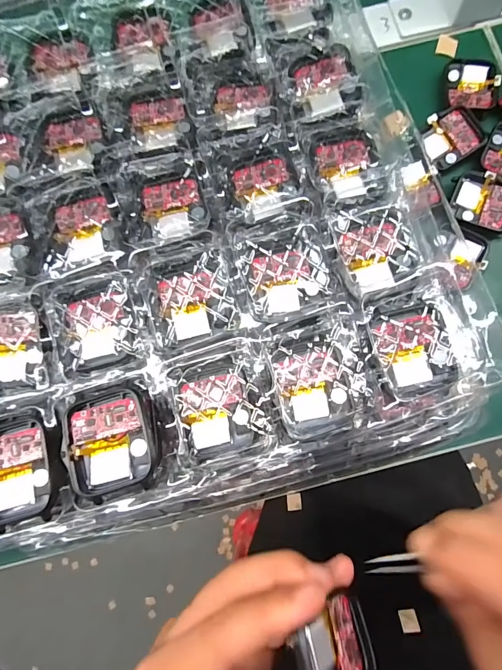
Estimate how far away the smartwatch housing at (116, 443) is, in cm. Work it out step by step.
Edge pixels: (111, 387), (111, 494)
Real size ≈ 4.9 cm
Size in pixels = 494 - 387 = 107 px
Focal length ≈ 370 px
Distance from the camera = focal length * real size / size in pixels = 370 * 4.9 / 107 = 16.9 cm
